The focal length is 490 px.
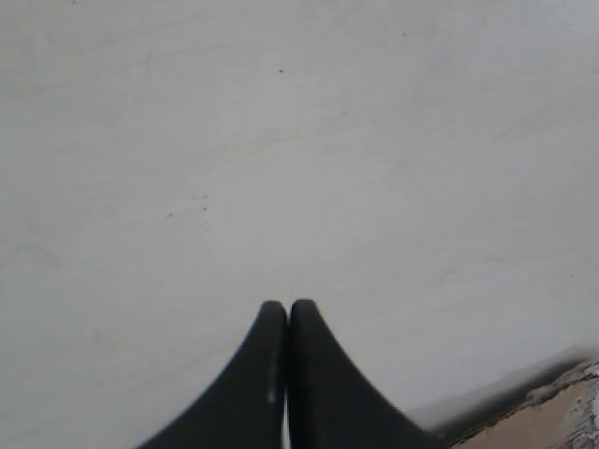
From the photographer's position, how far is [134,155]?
6.05 inches

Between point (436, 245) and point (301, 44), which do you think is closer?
point (301, 44)

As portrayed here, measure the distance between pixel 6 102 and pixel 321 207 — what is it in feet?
0.349

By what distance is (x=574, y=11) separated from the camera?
0.610 feet

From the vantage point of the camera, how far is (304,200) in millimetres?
183

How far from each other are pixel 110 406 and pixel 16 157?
10.4 cm

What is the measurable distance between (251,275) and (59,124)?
3.34 inches

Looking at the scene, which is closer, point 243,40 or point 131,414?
point 243,40

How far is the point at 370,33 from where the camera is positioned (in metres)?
0.162

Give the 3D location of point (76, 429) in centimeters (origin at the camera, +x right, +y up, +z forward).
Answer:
(-8.6, -7.8, 19.4)

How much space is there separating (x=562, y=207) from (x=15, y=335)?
0.760ft

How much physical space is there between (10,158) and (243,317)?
0.100m

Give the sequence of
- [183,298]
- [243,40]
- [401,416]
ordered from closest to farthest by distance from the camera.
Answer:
1. [401,416]
2. [243,40]
3. [183,298]

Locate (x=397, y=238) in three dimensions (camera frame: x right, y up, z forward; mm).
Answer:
(41, -6, 208)

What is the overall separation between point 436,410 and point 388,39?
0.653ft

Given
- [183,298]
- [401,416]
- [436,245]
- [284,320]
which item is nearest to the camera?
[401,416]

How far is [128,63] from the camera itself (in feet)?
0.463

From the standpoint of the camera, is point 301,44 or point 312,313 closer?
point 312,313

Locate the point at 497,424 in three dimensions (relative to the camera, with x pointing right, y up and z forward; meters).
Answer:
(0.112, -0.113, 0.289)

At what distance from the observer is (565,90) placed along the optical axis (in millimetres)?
202

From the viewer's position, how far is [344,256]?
202mm

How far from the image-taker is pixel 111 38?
0.136m

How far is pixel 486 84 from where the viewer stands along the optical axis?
18.7 centimetres
